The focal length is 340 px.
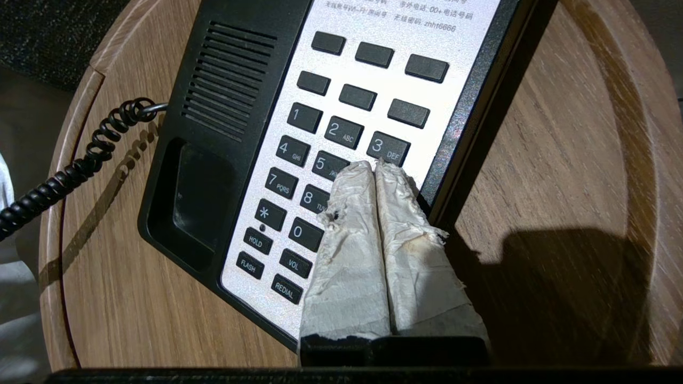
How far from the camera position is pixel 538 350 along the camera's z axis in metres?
0.140

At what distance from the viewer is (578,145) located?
0.475 ft

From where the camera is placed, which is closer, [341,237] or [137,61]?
[341,237]

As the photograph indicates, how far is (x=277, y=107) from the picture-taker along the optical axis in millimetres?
151

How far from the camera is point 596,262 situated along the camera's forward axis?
0.136 m

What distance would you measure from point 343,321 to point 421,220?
3.6cm

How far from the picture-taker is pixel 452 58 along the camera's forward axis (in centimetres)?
12.1

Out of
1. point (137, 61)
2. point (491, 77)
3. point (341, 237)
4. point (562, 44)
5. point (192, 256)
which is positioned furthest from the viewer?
point (137, 61)

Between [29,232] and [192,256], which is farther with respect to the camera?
[29,232]

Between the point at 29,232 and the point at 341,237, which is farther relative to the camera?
the point at 29,232

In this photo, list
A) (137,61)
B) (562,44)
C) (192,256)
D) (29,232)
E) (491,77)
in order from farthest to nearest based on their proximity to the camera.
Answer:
(29,232), (137,61), (192,256), (562,44), (491,77)

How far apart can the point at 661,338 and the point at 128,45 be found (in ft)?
1.186

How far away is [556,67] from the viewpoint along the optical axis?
5.97 inches

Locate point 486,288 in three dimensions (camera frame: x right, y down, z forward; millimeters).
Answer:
(62, 42, 151)

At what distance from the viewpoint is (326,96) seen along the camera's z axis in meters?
0.141

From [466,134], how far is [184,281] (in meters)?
0.188

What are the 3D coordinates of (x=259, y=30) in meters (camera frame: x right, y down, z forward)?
(-0.039, -0.074, 0.156)

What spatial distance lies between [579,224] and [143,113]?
24.4 cm

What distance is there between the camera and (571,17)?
0.150 metres

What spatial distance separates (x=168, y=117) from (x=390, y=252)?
151 mm

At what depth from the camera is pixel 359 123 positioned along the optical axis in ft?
0.444

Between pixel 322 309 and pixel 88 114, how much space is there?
30.6cm

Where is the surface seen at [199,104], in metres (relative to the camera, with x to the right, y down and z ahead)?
(-0.073, -0.045, 0.173)
